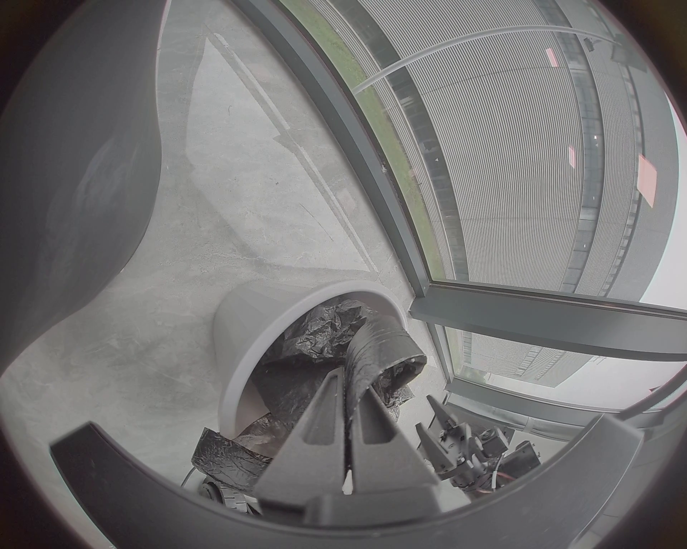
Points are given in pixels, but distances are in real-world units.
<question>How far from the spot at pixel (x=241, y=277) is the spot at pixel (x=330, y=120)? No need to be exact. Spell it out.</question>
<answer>forty-one centimetres</answer>
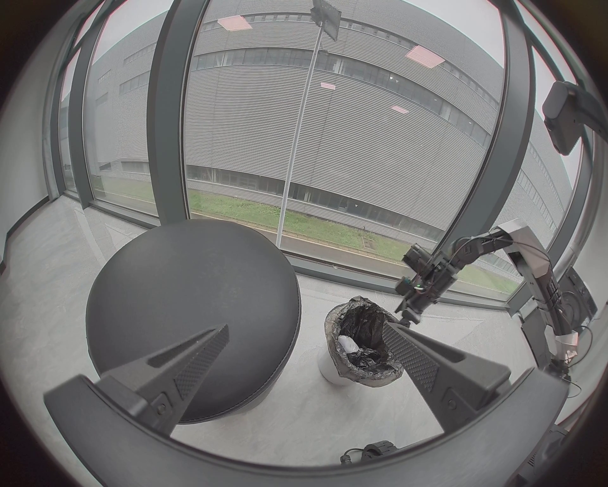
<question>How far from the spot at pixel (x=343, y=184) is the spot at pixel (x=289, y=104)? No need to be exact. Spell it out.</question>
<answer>thirty-eight centimetres</answer>
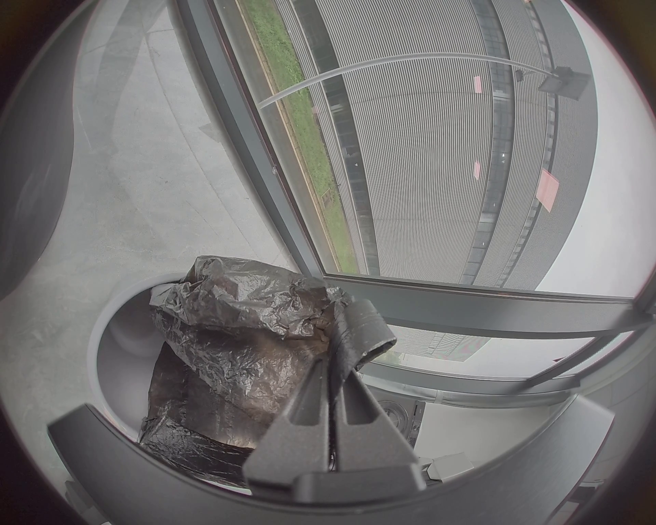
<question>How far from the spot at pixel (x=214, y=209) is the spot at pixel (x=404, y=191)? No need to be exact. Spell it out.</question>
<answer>fifty-one centimetres</answer>
